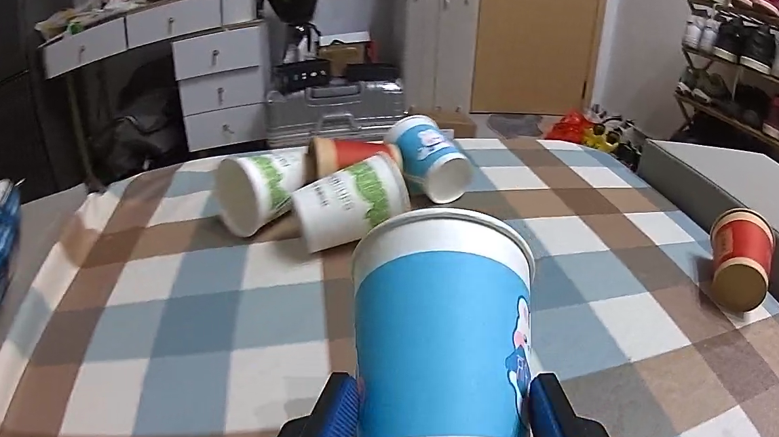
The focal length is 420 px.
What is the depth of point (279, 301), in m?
0.29
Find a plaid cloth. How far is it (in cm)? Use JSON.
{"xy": [165, 344], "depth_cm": 24.2}
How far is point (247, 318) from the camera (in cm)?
27.1
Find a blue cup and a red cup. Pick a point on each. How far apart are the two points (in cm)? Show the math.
Blue cup: at (441, 280), depth ≈ 12.7 cm
Red cup: at (742, 240), depth ≈ 30.2 cm
Gap in the image plane ≈ 27.0 cm
Depth gap = 30.2 - 12.7 = 17.5 cm
Total distance = √(gap in the image plane² + depth gap²) = √(27.0² + 17.5²) = 32.2 cm
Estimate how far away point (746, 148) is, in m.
1.20
